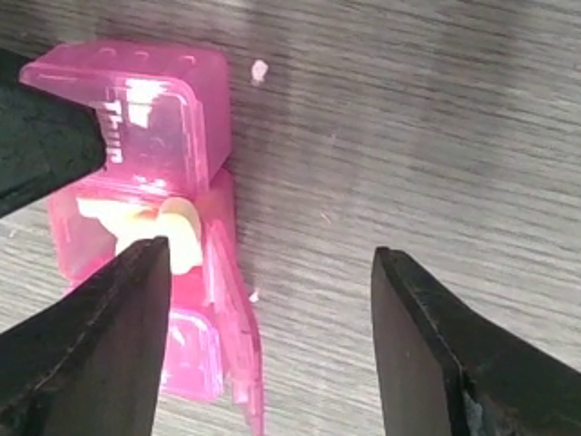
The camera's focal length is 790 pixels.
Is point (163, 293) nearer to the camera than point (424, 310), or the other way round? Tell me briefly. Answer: Should be point (424, 310).
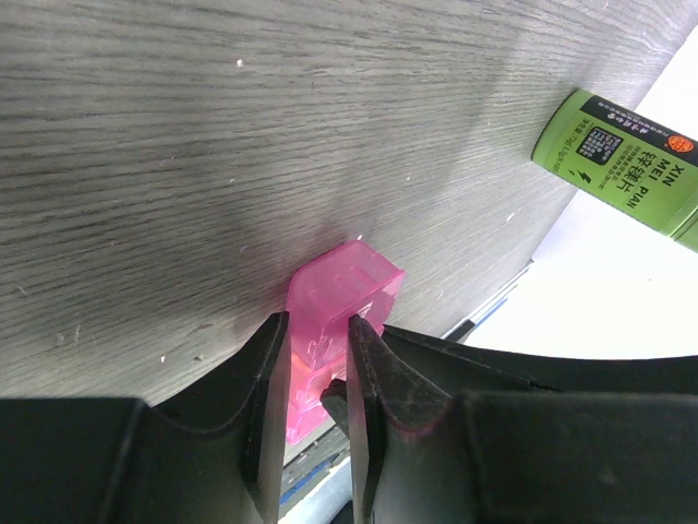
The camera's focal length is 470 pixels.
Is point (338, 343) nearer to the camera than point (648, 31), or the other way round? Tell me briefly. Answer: Should be point (338, 343).
